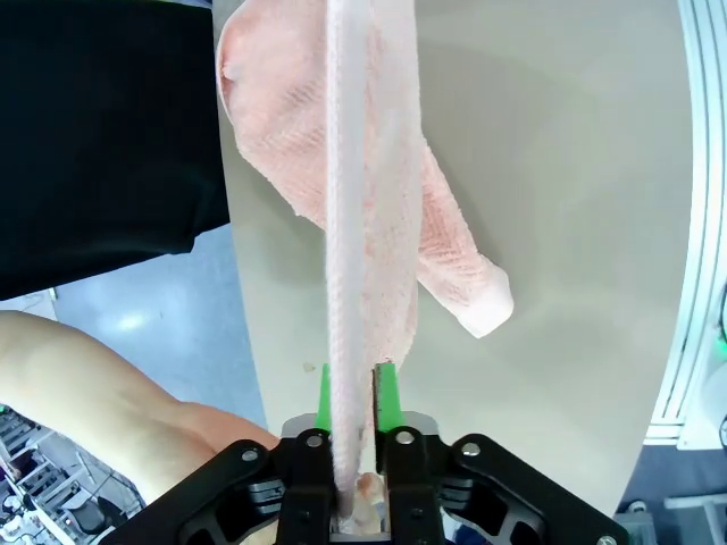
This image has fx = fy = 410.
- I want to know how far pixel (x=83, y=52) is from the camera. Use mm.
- Approximately 341 millimeters.
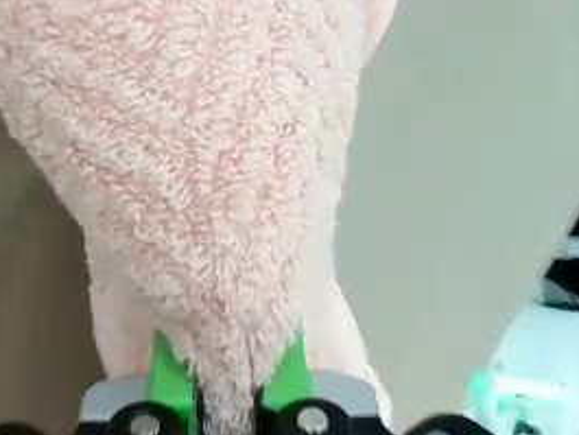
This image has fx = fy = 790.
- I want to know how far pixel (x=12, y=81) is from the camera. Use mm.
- Approximately 115 millimeters.
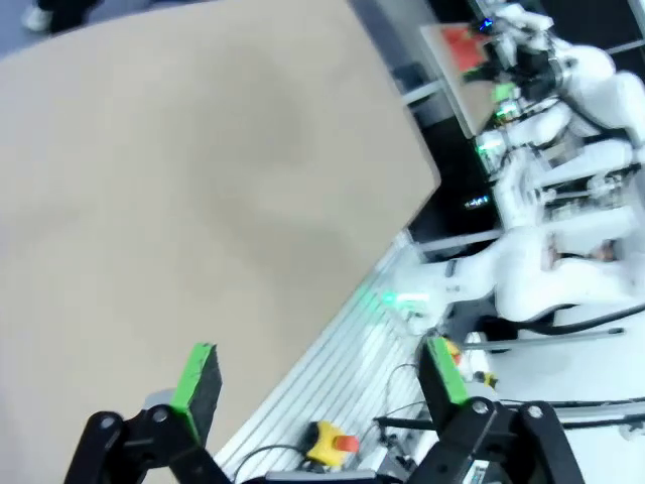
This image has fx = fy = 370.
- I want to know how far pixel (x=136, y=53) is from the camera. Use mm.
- Approximately 426 millimeters.
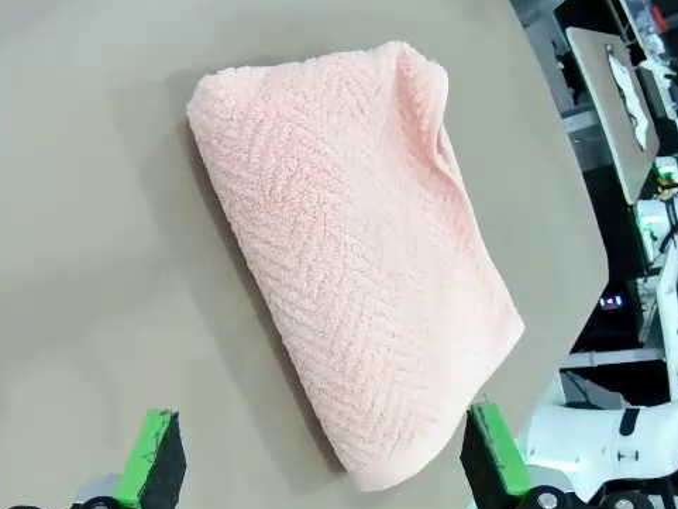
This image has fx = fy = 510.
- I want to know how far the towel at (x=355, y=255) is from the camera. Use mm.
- Approximately 293 millimeters.
